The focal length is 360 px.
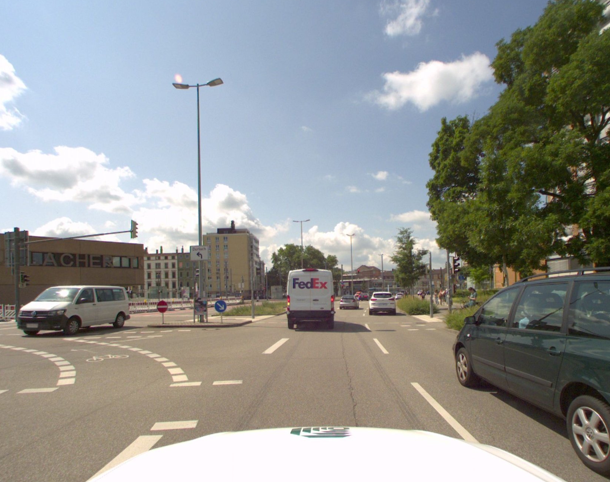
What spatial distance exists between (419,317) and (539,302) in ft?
59.6

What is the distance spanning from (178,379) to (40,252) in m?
38.0

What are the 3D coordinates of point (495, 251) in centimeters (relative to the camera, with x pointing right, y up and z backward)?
(596, -34, -1119)

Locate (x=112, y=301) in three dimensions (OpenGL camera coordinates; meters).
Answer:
(-8.70, -2.77, -16.37)

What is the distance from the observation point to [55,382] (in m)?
6.21

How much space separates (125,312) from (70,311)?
10.8 ft

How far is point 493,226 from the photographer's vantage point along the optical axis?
10.9 m

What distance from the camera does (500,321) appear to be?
4.82 meters

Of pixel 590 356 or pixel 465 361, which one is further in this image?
pixel 465 361

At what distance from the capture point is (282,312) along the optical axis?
86.1 feet

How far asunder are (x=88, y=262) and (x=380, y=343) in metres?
37.9

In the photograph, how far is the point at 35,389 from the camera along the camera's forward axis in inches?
225

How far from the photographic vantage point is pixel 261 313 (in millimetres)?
25674

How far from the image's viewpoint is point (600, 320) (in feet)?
9.36

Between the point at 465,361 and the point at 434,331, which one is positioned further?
the point at 434,331

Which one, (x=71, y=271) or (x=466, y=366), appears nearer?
(x=466, y=366)

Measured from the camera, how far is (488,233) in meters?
10.6

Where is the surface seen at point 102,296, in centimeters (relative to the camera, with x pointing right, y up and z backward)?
(-888, -246, -1595)

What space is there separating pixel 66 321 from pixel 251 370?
35.4ft

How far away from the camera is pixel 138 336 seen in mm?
13435

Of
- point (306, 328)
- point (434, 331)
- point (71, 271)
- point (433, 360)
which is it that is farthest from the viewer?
point (71, 271)

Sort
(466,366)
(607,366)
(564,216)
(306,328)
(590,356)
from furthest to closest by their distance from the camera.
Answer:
(564,216) → (306,328) → (466,366) → (590,356) → (607,366)

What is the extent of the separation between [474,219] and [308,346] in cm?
639
